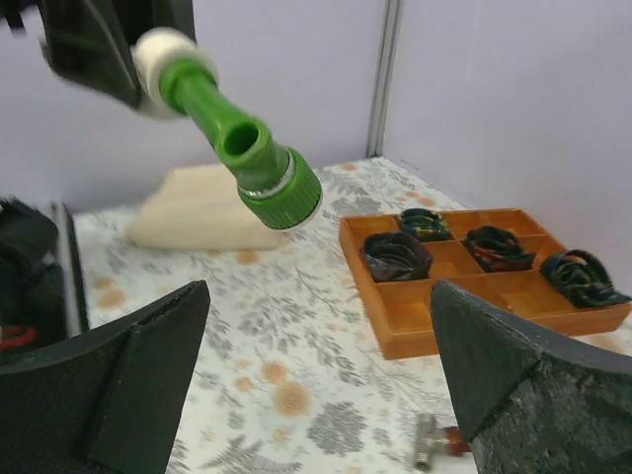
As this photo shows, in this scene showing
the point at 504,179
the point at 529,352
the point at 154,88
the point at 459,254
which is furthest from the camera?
the point at 504,179

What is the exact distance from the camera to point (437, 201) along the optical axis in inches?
31.94

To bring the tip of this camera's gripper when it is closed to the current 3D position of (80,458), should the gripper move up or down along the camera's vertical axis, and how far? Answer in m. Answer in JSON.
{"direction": "down", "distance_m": 0.024}

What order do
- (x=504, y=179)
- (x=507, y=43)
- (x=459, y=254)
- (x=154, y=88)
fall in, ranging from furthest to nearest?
(x=504, y=179), (x=507, y=43), (x=459, y=254), (x=154, y=88)

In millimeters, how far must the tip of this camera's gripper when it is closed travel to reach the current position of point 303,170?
47

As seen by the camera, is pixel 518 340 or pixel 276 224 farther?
pixel 276 224

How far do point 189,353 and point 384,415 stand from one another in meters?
0.341

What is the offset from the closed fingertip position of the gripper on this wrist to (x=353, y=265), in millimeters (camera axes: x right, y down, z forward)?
(52, 17, 441)

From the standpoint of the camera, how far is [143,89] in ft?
0.649

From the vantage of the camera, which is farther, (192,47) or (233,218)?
(233,218)

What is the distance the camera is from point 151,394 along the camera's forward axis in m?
0.101

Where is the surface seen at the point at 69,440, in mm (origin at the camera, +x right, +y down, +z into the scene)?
(-45, 36, 69)

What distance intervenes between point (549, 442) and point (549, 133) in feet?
2.275

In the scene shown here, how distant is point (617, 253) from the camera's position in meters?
0.595

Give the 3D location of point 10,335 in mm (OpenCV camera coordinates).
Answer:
(-367, 111, 454)

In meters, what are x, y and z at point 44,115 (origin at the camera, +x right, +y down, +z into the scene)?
(-0.457, -0.210, 0.635)

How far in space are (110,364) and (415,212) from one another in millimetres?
605

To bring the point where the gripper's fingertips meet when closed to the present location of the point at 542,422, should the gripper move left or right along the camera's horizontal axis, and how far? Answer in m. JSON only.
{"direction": "right", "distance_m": 0.044}

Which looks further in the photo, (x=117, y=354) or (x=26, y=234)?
(x=26, y=234)

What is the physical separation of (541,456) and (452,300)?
0.055 metres

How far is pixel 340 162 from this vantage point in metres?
1.012

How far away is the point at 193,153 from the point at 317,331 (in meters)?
0.495

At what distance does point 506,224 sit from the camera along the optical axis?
0.697 metres

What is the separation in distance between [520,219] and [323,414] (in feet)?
1.679

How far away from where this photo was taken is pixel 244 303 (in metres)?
0.536

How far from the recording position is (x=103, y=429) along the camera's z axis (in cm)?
7.9

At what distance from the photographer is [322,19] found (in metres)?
0.784
